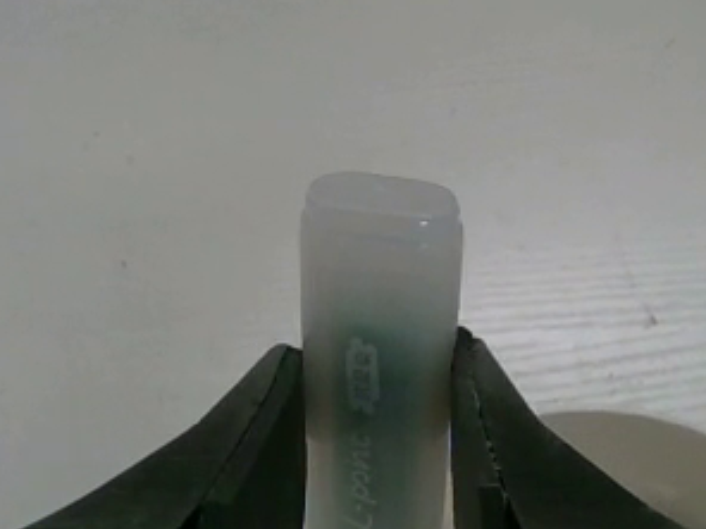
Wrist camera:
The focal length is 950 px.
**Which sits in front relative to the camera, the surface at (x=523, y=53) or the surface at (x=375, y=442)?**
the surface at (x=375, y=442)

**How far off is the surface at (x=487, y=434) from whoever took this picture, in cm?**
roughly 10.1 cm

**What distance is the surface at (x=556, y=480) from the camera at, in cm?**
roughly 8.9 cm

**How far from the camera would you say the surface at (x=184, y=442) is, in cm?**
roughly 10.4 cm

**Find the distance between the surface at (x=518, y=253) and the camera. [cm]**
roughly 34.9 cm

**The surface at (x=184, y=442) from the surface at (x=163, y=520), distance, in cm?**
roughly 2.3 cm

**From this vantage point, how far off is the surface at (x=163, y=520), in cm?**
roughly 8.1 cm

